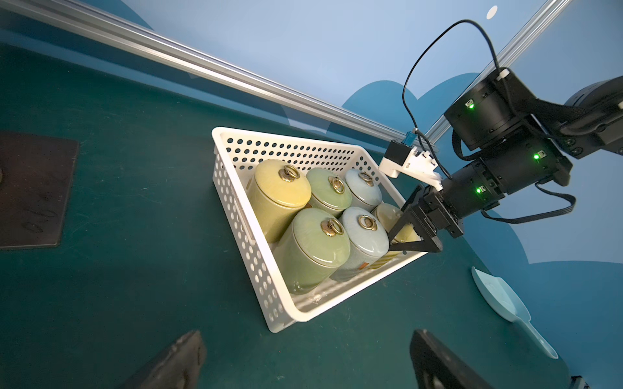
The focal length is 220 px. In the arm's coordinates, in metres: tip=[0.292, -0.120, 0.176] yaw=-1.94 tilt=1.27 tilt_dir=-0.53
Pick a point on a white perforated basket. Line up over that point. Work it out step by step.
White perforated basket: at (243, 147)
Where the gripper would land: (226, 386)
Offset right in the picture ≈ -0.052 m, after correcting for the viewing angle (in raw pixels, the point is right of the landing spot)
Offset up in the picture ≈ 0.256 m
Picture right, in the arm's axes = (cos(yaw), sin(yaw)) = (cos(-1.94), sin(-1.94)) = (-0.361, -0.933)
Picture up, in the arm's axes = (-sin(yaw), cos(yaw)) = (0.933, -0.361)
Move = offset right × picture right + offset up × picture up = -0.052 × (-0.361, -0.933) + 0.256 × (0.933, -0.361) = (0.258, -0.044) m
New position = tip + move = (0.292, -0.120) + (0.258, -0.044) = (0.550, -0.164) m
Distance to move = √(0.258² + (-0.044)²) = 0.262 m
Already lined up (within 0.02 m)? 0.262 ≥ 0.02, so no
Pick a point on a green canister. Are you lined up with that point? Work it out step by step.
Green canister: at (312, 250)
Where the gripper would land: (226, 386)
Offset right in the picture ≈ 0.046 m
Offset up in the picture ≈ 0.102 m
Picture right, in the arm's axes = (cos(yaw), sin(yaw)) = (cos(-1.94), sin(-1.94)) = (-0.361, -0.933)
Picture up, in the arm's axes = (-sin(yaw), cos(yaw)) = (0.933, -0.361)
Move = offset right × picture right + offset up × picture up = 0.046 × (-0.361, -0.933) + 0.102 × (0.933, -0.361) = (0.079, -0.080) m
New position = tip + move = (0.292, -0.120) + (0.079, -0.080) = (0.371, -0.200) m
Distance to move = √(0.079² + (-0.080)²) = 0.112 m
Lined up (within 0.02 m)? 0.112 ≥ 0.02, so no
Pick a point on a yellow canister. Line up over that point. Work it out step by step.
Yellow canister: at (277, 187)
Where the gripper would land: (226, 386)
Offset right in the picture ≈ -0.002 m
Offset up in the picture ≈ 0.168 m
Picture right, in the arm's axes = (cos(yaw), sin(yaw)) = (cos(-1.94), sin(-1.94)) = (-0.361, -0.933)
Picture up, in the arm's axes = (-sin(yaw), cos(yaw)) = (0.933, -0.361)
Move = offset right × picture right + offset up × picture up = -0.002 × (-0.361, -0.933) + 0.168 × (0.933, -0.361) = (0.157, -0.059) m
New position = tip + move = (0.292, -0.120) + (0.157, -0.059) = (0.449, -0.179) m
Distance to move = √(0.157² + (-0.059)²) = 0.168 m
Already lined up (within 0.02 m)? 0.168 ≥ 0.02, so no
